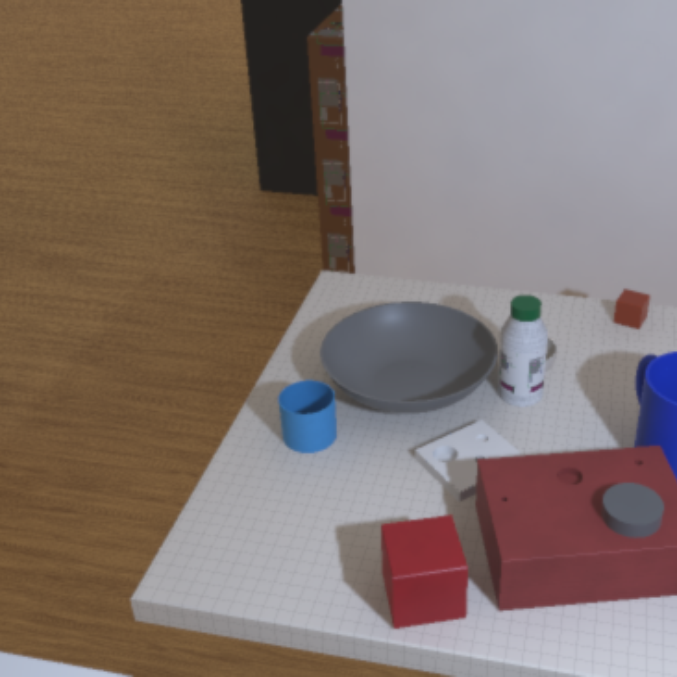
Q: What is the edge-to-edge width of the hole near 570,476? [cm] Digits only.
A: 2
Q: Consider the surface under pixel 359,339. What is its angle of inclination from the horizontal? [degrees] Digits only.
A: 47
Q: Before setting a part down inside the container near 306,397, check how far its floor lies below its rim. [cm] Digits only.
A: 5
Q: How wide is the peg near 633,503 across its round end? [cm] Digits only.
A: 5
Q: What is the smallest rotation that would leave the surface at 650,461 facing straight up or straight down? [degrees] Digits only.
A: 1
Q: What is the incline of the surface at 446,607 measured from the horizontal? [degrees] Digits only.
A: 90
